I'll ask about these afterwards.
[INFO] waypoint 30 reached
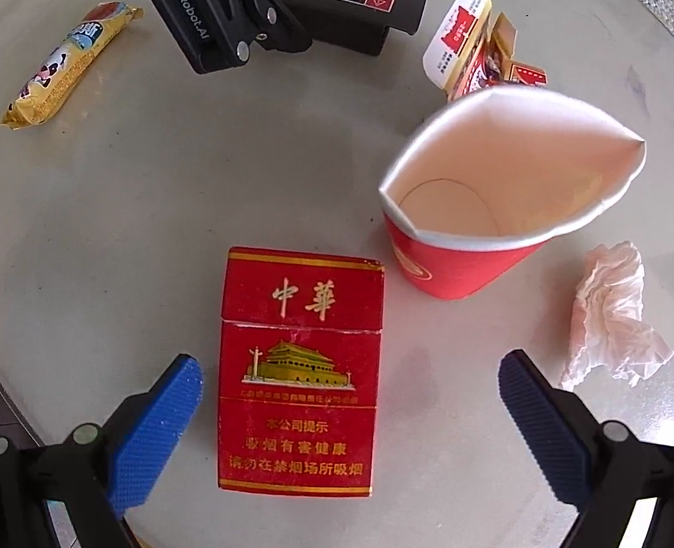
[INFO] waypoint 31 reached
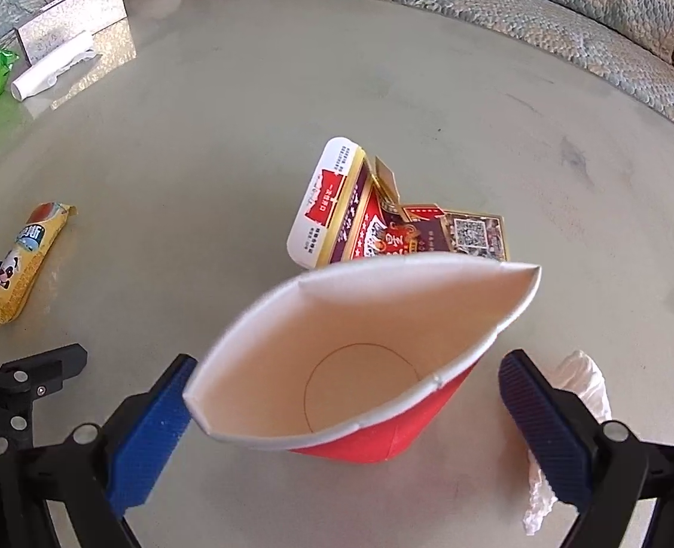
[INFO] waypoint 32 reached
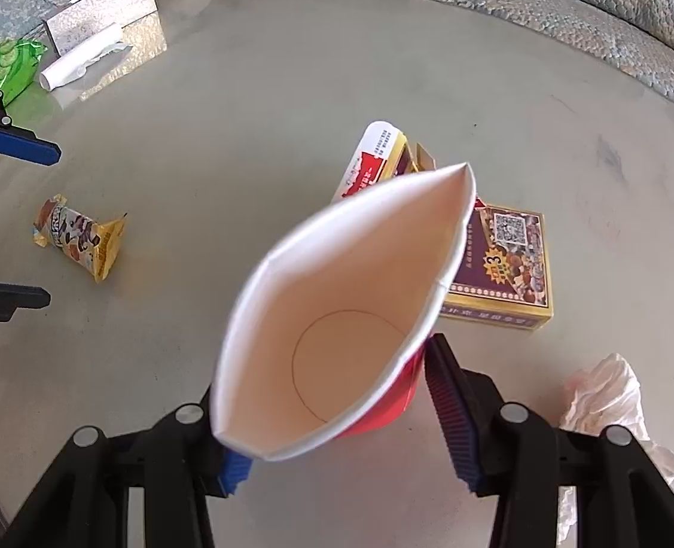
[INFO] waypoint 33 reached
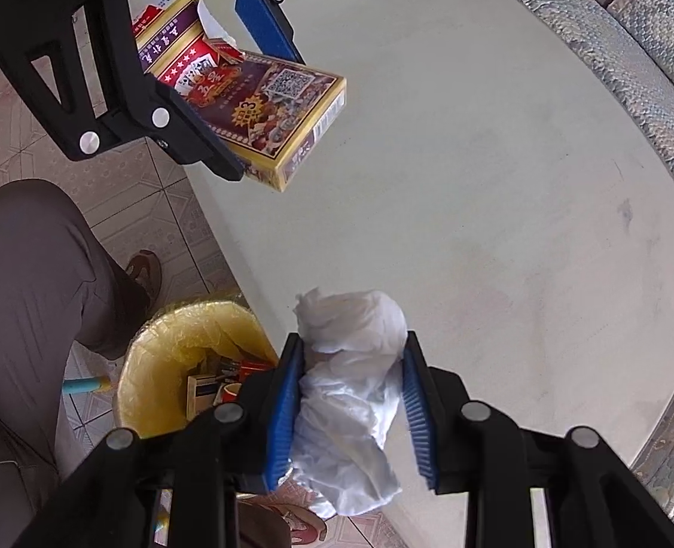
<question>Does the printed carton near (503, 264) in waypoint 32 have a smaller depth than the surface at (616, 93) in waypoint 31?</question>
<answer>Yes.</answer>
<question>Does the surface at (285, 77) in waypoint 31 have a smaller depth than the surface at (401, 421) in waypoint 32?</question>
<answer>No.</answer>
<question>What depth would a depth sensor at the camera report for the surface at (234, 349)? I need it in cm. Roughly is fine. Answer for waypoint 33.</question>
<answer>57 cm.</answer>
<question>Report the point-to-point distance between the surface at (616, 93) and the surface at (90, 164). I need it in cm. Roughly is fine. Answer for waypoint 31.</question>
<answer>56 cm.</answer>
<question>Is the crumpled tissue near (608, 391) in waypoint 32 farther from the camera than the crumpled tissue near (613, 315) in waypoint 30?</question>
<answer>No.</answer>
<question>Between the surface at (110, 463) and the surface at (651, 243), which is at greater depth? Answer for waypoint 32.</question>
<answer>The surface at (651, 243).</answer>
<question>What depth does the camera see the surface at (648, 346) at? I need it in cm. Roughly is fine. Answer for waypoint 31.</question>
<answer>16 cm.</answer>
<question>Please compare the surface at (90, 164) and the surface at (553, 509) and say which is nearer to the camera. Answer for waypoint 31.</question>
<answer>The surface at (553, 509).</answer>
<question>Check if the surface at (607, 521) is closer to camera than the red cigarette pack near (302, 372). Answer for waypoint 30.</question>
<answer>Yes.</answer>
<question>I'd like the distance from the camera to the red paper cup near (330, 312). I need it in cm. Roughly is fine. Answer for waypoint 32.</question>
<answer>10 cm.</answer>
